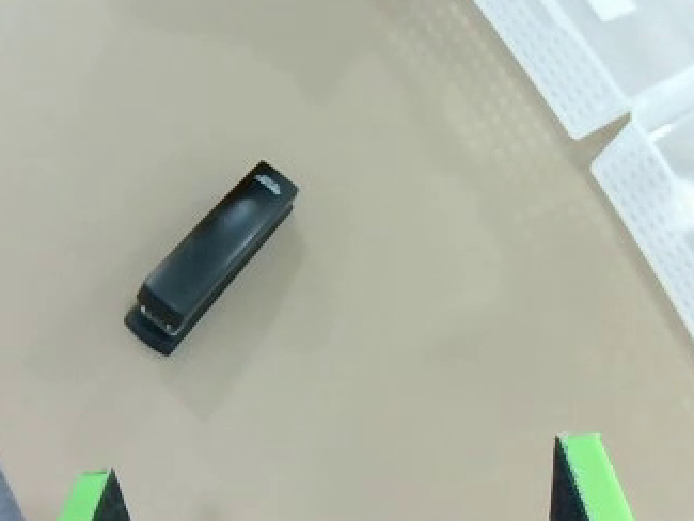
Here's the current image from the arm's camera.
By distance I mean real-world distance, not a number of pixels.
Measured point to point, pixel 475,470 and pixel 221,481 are 15 cm apart.
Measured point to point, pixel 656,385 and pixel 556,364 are 8 cm apart.
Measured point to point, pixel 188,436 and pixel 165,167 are 16 cm apart.
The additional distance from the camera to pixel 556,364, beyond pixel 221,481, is 8 cm.
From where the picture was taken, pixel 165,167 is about 46 cm away.
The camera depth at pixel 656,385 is 51 cm.
